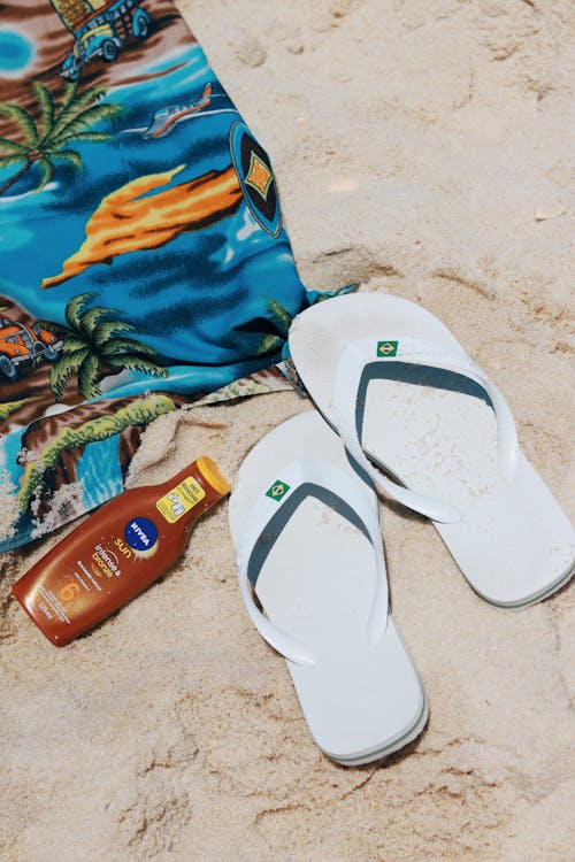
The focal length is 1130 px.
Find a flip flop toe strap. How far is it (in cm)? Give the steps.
Position in the image: (276, 521)
Opposite edges: (297, 663), (315, 459)
Size in pixels = √((315 − 297)² + (663 − 459)²) = 205 px
Actual size ≈ 15.0 cm
Distance = focal length × actual size / size in pixels = 1130 × 15.0 / 205 = 82.7 cm
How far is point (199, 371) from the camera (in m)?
0.874
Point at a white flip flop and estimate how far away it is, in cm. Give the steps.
Position in the image: (323, 591)
Opposite edges: (275, 429), (375, 756)
Size in pixels = √((375 − 275)² + (756 − 429)²) = 342 px
Actual size ≈ 25.0 cm
Distance = focal length × actual size / size in pixels = 1130 × 25.0 / 342 = 82.6 cm
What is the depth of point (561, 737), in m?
0.777
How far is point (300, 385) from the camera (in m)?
0.871
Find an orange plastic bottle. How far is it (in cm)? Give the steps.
Position in the image: (116, 553)
Opposite edges: (33, 620), (217, 470)
Size in pixels = √((217 − 33)² + (620 − 470)²) = 237 px
Actual size ≈ 17.3 cm
Distance = focal length × actual size / size in pixels = 1130 × 17.3 / 237 = 82.5 cm
